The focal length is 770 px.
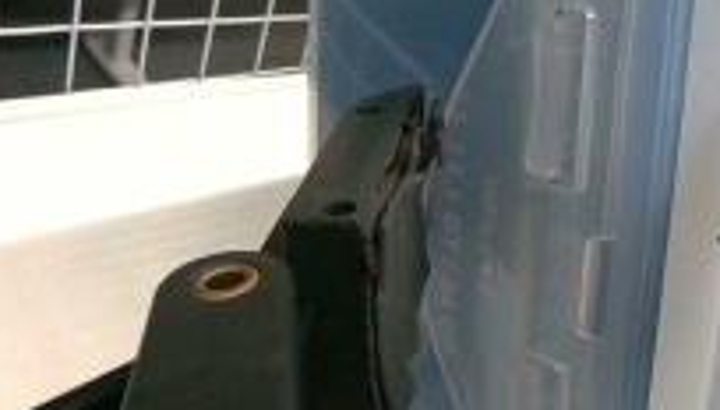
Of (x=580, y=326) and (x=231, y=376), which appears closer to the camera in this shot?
(x=231, y=376)

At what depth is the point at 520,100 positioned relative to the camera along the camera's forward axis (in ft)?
0.324

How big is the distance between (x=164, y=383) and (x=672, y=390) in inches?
3.13

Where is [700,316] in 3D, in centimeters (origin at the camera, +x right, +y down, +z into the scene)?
(5.5, 1.8, 11.9)

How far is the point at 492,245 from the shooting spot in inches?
4.48

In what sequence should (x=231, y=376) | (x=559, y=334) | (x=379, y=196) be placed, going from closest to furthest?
(x=231, y=376) → (x=379, y=196) → (x=559, y=334)

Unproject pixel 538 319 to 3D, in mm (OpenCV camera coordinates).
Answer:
(25, 16, 108)

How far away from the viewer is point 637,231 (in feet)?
0.305

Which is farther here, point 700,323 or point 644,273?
point 700,323

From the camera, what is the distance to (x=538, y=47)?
0.310 feet

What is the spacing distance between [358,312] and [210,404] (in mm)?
22

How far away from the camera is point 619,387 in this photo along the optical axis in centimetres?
10.0

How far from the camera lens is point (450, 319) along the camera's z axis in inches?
5.16

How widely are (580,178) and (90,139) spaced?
0.216 m

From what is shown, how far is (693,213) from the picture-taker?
103 millimetres

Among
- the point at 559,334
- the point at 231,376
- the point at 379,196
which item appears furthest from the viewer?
the point at 559,334

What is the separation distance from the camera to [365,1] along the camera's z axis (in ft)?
0.445

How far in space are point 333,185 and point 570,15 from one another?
0.117 feet

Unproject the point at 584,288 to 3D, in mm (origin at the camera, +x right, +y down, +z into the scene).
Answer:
(29, 11, 98)

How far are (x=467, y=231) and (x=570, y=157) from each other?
0.028 meters

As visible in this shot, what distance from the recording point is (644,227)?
0.093 m

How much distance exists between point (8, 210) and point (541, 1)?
19.5cm

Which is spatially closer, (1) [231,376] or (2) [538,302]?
(1) [231,376]
